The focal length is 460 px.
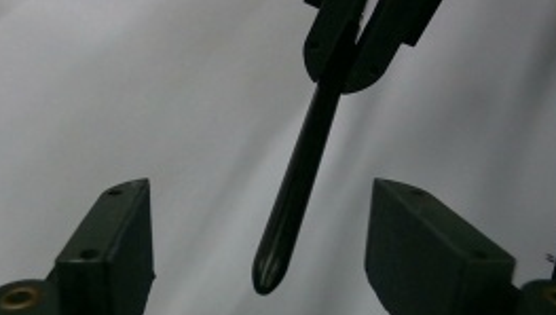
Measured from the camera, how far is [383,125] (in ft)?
0.675

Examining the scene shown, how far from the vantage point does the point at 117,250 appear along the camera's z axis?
7.3cm

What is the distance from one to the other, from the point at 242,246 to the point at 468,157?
0.102 meters

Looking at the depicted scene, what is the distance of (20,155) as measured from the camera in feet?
0.585

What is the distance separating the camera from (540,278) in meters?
0.169

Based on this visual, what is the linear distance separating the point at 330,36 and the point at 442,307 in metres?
0.083

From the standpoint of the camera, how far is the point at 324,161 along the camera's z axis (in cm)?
19.1

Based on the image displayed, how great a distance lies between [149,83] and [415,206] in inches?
6.10

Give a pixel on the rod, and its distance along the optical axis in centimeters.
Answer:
(299, 170), 12.4 centimeters

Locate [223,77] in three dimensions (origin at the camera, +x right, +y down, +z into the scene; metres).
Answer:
(-0.026, -0.038, 0.216)

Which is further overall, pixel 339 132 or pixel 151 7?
pixel 151 7

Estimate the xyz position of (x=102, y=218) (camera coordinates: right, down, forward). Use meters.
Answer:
(-0.033, 0.011, 0.082)

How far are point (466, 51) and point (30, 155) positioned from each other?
0.687 feet

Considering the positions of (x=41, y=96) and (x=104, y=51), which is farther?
(x=104, y=51)

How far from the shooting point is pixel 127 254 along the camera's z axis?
0.079 meters

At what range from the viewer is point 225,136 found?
194 millimetres

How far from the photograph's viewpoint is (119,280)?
0.240ft

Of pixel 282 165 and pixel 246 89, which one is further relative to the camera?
pixel 246 89
